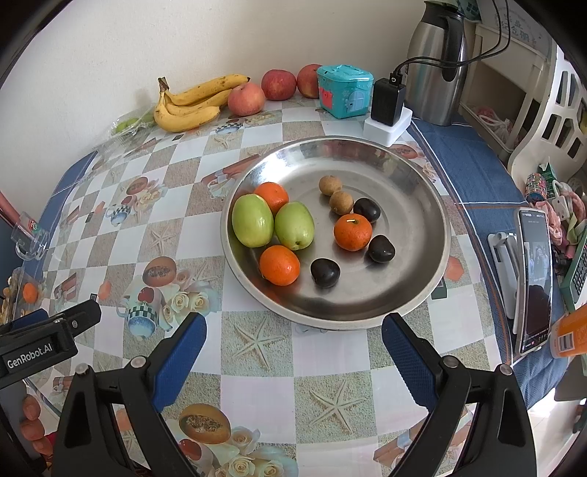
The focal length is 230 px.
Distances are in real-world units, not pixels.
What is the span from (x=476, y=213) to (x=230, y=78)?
1.645 ft

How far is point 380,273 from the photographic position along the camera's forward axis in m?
0.207

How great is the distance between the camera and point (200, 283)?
0.221 m

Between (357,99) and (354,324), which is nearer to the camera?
(354,324)

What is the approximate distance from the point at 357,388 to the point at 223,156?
0.345 metres

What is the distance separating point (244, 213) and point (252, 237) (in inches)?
0.92

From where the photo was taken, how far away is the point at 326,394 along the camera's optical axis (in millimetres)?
160

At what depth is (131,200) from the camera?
302 millimetres

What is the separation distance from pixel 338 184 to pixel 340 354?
0.176 m

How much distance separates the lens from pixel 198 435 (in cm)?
14.3

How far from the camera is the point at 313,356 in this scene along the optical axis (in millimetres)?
179

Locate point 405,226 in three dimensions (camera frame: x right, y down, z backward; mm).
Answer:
(125, -29, -226)

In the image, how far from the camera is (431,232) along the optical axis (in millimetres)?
202

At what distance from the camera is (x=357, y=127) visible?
32.3cm

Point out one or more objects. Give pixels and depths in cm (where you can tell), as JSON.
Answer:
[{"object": "phone", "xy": [534, 279]}, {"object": "steel kettle", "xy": [430, 87], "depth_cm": 28.2}, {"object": "charger", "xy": [387, 103], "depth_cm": 24.3}, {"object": "teal box", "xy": [345, 90], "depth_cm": 28.4}, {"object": "steel bowl", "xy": [411, 294], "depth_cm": 17.0}]

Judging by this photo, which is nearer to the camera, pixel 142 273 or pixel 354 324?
pixel 354 324

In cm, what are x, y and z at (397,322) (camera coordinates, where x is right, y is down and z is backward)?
(5.0, 3.3, -9.5)

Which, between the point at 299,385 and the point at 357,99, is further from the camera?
the point at 357,99
